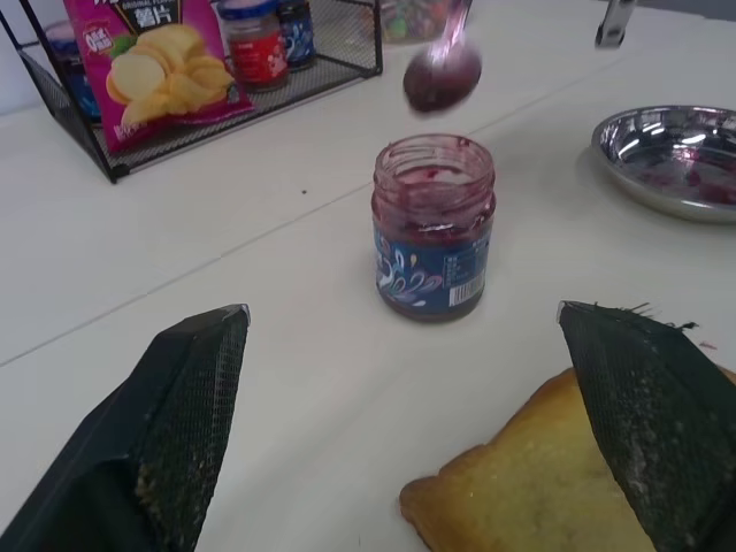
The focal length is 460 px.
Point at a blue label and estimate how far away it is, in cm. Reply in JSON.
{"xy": [430, 281], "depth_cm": 21.0}
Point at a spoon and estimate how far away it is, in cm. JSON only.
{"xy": [443, 74], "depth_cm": 19.6}
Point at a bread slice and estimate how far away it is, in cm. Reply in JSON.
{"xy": [535, 489], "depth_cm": 14.9}
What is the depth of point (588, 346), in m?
0.090
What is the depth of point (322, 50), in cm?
54.2
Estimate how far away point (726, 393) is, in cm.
6.1
